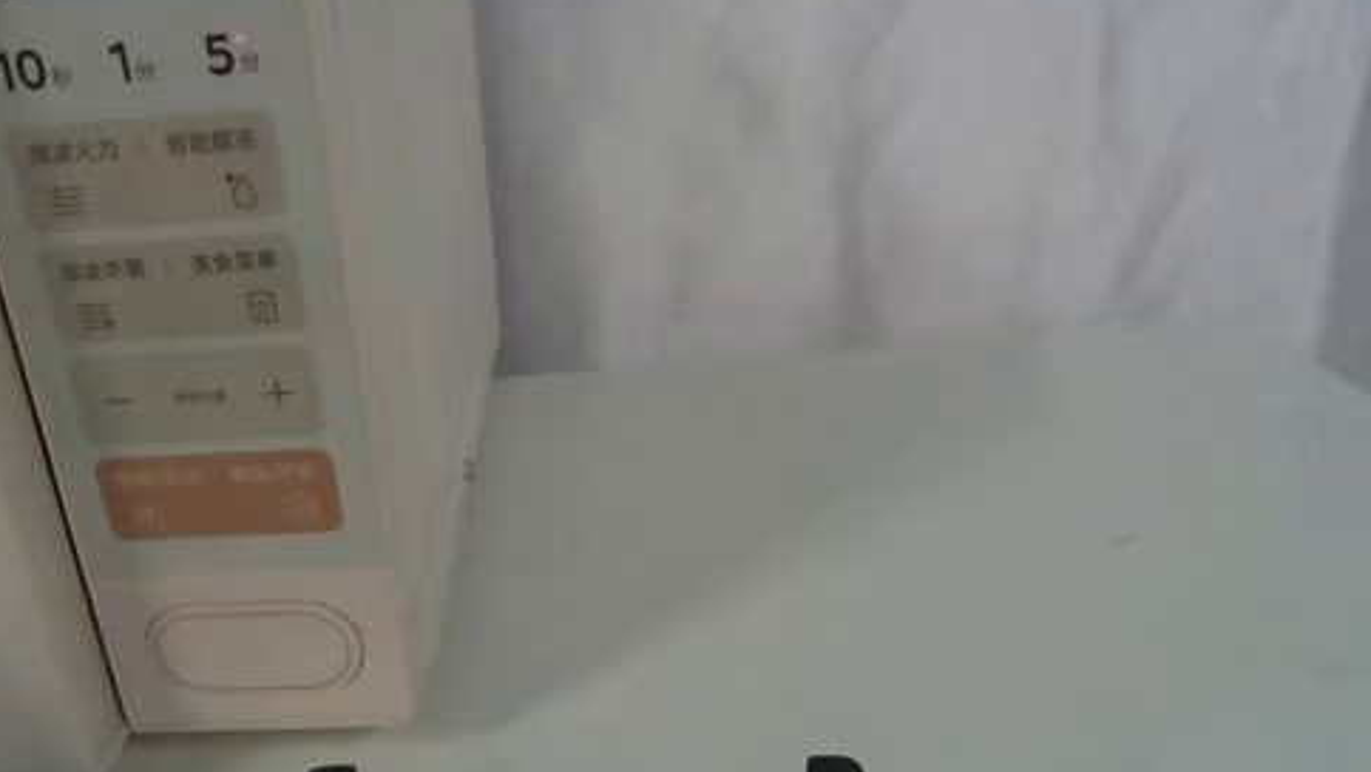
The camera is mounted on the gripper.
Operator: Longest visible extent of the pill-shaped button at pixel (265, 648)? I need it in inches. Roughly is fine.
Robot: 2 inches
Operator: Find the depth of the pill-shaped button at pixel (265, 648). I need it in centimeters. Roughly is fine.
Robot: 29 centimeters
